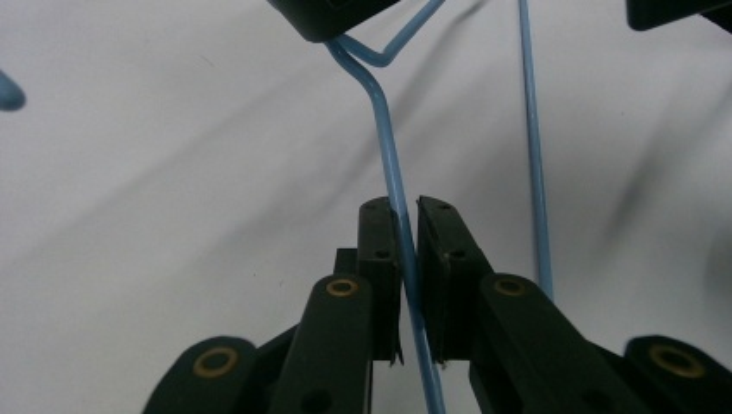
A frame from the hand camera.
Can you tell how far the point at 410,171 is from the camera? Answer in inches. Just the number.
6.3
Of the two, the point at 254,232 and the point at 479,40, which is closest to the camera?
point at 254,232
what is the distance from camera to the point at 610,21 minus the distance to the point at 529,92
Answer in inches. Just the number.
1.7
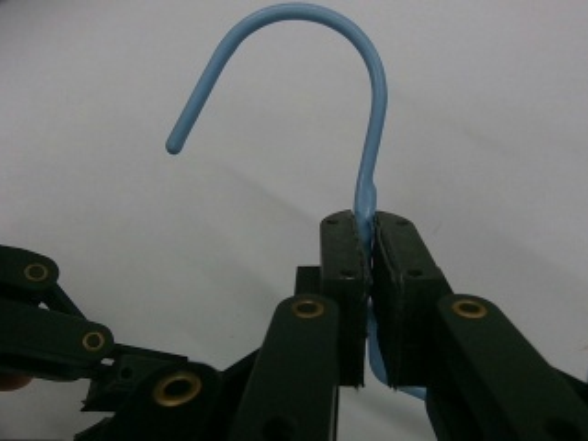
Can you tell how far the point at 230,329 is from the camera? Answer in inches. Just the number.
6.7
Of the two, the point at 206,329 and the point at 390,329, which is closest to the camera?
point at 390,329
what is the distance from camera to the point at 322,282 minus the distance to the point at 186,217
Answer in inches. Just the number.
-4.7
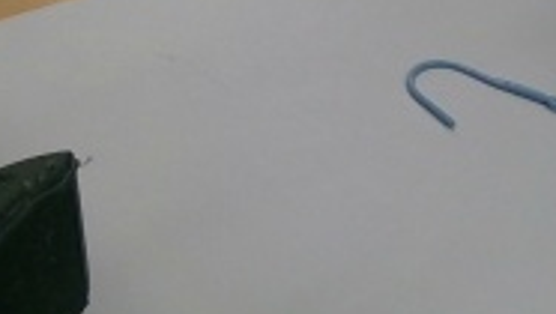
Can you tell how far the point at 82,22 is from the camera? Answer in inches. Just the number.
16.7
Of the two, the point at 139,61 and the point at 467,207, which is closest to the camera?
point at 467,207
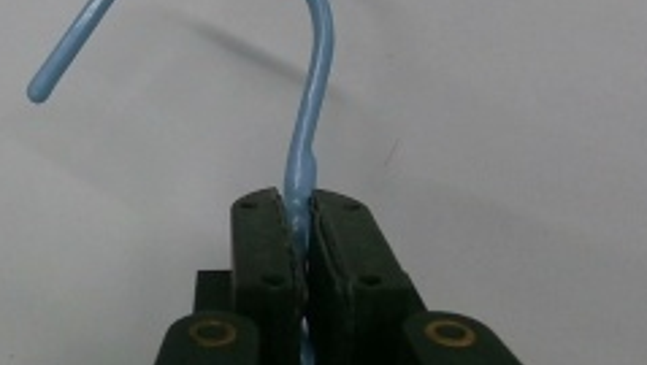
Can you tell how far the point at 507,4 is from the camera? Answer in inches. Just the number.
6.2
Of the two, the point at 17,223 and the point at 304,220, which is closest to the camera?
point at 304,220
